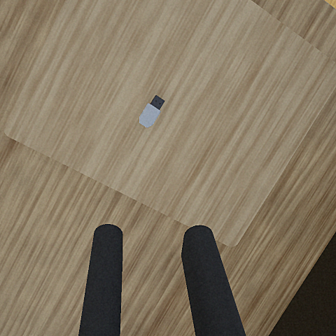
end effector to the plug axial (inches): 9.1
